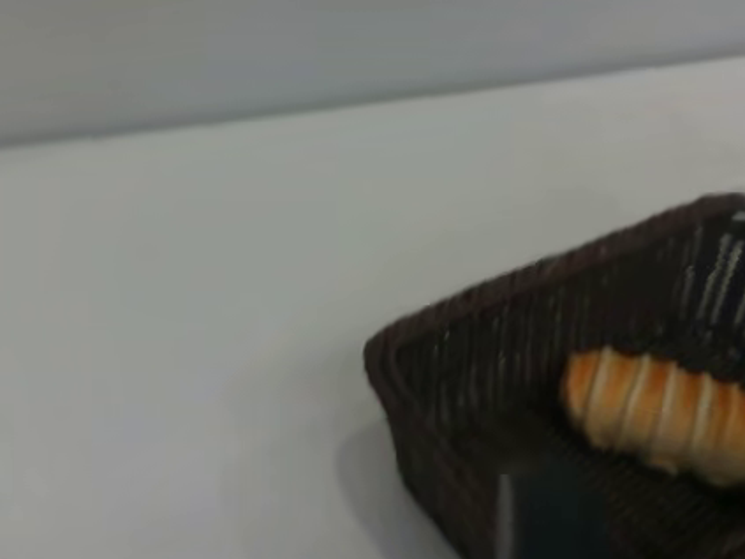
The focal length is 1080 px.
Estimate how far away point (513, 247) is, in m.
0.766
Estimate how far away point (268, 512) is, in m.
0.607
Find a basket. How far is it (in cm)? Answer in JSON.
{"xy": [432, 471], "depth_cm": 54.4}
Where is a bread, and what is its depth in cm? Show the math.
Location: (696, 422)
Edge pixels: (677, 473), (710, 374)
Span in the image = sqrt((710 - 677)^2 + (473 - 374)^2) = 104 px
Real span: about 6.0 cm
Distance = focal length * real span / span in the image = 1080 * 6.0 / 104 = 62.3 cm
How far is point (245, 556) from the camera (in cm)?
58.7
